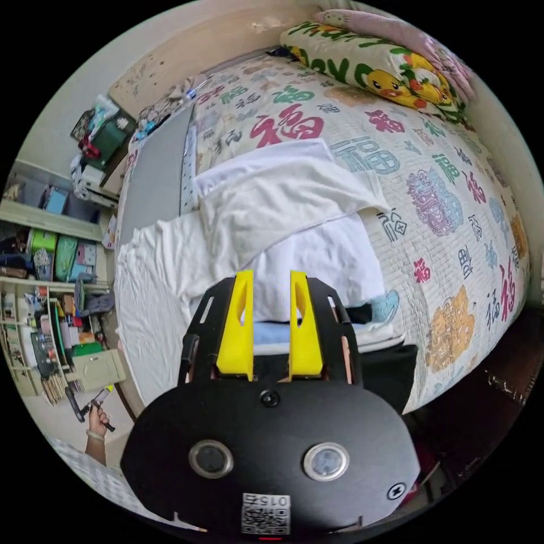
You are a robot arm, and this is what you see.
Let me know the depth of the spot at pixel (275,193). Round it. Reply in plain English. -> From the lens, the spot at pixel (275,193) is about 27 cm away.
From the camera, how far is the spot at pixel (217,345)? Round it. Reply in plain English. -> The z-distance from the camera to the spot at pixel (217,345) is 7 cm.
How far is it from the spot at pixel (199,209) over to the spot at pixel (416,277)? Round it. Reply in plain English. -> The direct distance between the spot at pixel (199,209) and the spot at pixel (416,277) works out to 52 cm.
What distance separates the spot at pixel (361,156) from the camera? Round it. Reply in plain English. -> The spot at pixel (361,156) sits 28 cm from the camera.
Work out how far the spot at pixel (221,270) is from the camera's viewpoint. Round it. Reply in plain English. -> The range from the camera to the spot at pixel (221,270) is 31 cm.
Quick one: depth of the spot at pixel (416,277)? Round it. Reply in plain English. -> Seen from the camera, the spot at pixel (416,277) lies at a depth of 24 cm.
Camera distance of the spot at pixel (200,269)? Round it. Reply in plain English. -> From the viewpoint of this photo, the spot at pixel (200,269) is 35 cm away.
